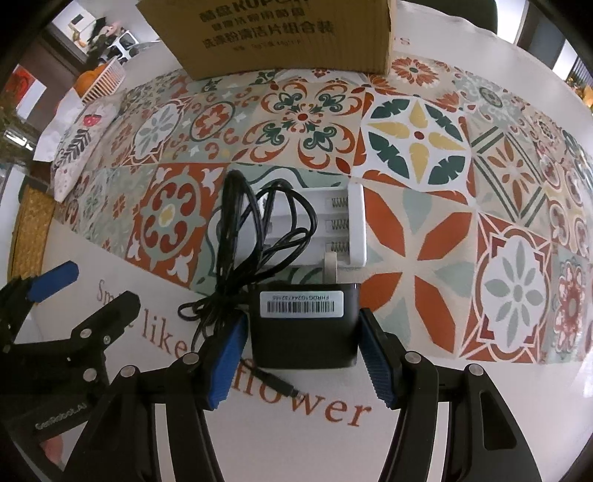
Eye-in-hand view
Operator: What depth does the camera see the spot at column 142, row 238 at? (in millimetres) Answer in a sentence.
Robot: As far as I can tell, the spot at column 142, row 238 is 169 mm from the camera.
Operator: Say how much deeper the spot at column 249, row 77 sits than the spot at column 434, row 325. (in millimetres) Answer in a sentence.
Robot: The depth of the spot at column 249, row 77 exceeds that of the spot at column 434, row 325 by 71 mm.
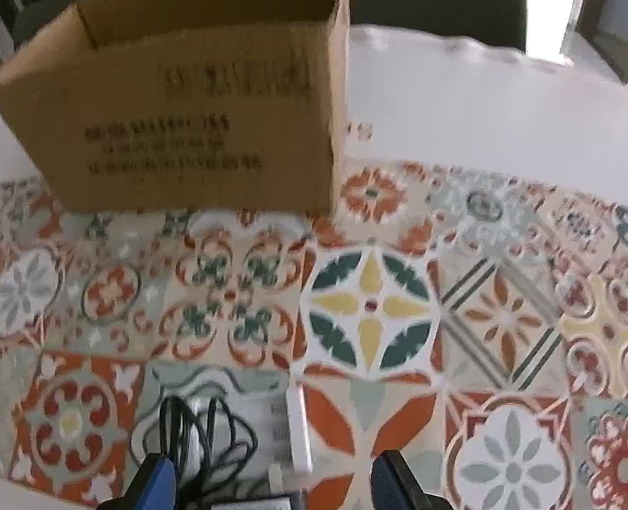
Operator: What depth does the camera see the spot at column 158, row 415 at? (in millimetres) Answer in a sentence.
Robot: As far as I can tell, the spot at column 158, row 415 is 223 mm from the camera.
Operator: Say how much deeper the spot at column 282, row 215 sits than the spot at column 538, row 401. (in millimetres) Answer in a sentence.
Robot: The depth of the spot at column 282, row 215 exceeds that of the spot at column 538, row 401 by 90 mm.
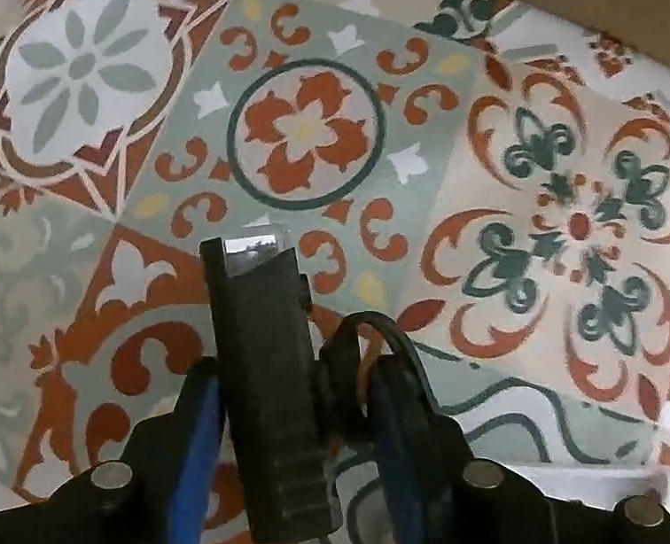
Operator: What depth does the camera see the spot at column 543, row 272 at? (in millimetres) Answer in a sentence.
Robot: As far as I can tell, the spot at column 543, row 272 is 156 mm from the camera.
Operator: Say how much deeper the spot at column 264, row 19 sits than the spot at column 552, row 291. (in millimetres) Answer in a sentence.
Robot: The depth of the spot at column 264, row 19 exceeds that of the spot at column 552, row 291 by 23 mm.
